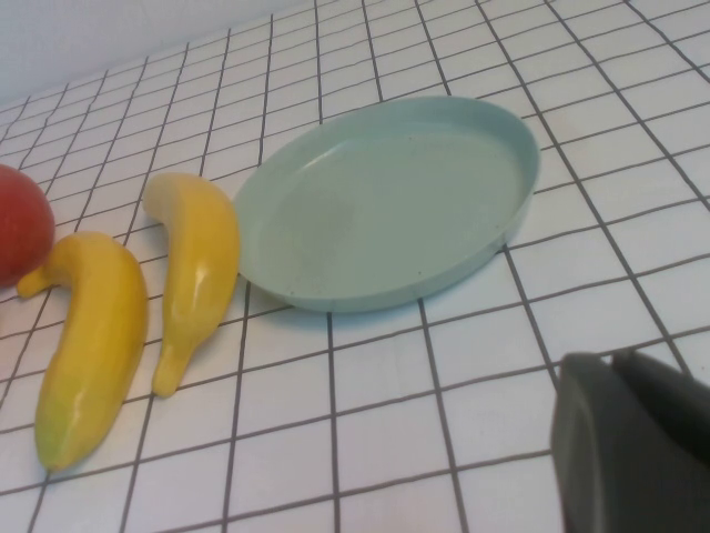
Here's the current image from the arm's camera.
If you stretched a string from the blue-green plate at (506, 227) straight to pixel (468, 138), how long would it be (mm)? Answer: ~119 millimetres
If you stretched a string from pixel (334, 241) straight to pixel (245, 409), how long would it be (mm)? Answer: ~124 millimetres
If you stretched a string from pixel (341, 462) straight to pixel (414, 18), how long would it be (mm)? Answer: ~489 millimetres
If you stretched a string from pixel (41, 104) straight to pixel (515, 312), how long would it be (mm)? Answer: ~675 millimetres
From the camera, how far is pixel (468, 138) (mm)? Answer: ~451 millimetres
quick q: the blue-green plate at (506, 227) farther from cam than pixel (41, 104)? Answer: no
As seen in the photo, which lies farther from the camera: pixel (414, 18) or pixel (341, 462)? Answer: pixel (414, 18)
